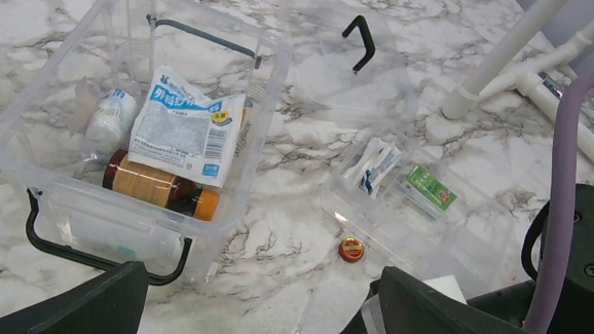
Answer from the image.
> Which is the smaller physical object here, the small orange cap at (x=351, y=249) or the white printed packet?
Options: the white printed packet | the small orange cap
the small orange cap
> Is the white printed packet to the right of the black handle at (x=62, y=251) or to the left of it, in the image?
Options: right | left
right
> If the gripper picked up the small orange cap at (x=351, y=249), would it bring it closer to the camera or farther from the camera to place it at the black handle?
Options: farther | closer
closer
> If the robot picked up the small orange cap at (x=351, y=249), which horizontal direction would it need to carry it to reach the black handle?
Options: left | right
left
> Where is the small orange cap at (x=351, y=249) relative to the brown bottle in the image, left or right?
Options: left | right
right
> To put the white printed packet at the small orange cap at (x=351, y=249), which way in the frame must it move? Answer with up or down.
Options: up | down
down
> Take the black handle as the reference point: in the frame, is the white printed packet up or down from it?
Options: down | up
up
